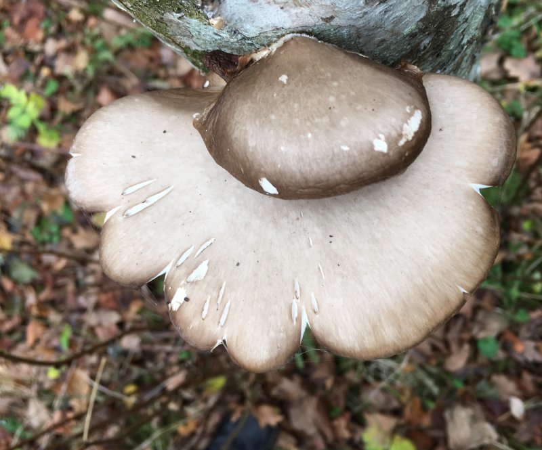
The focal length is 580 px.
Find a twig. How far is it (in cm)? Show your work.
Location: (93, 399)
Edges: (82, 441), (103, 356)
Size in the image = √((103 − 82)² + (441 − 356)²) = 88 px
Real size ≈ 10.0 cm
Distance from the camera = focal length × real size ÷ size in the image = 580 × 10.0 ÷ 88 = 65.9 cm
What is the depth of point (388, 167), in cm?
33.6
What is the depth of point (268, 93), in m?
0.332
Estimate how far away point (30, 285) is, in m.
0.815
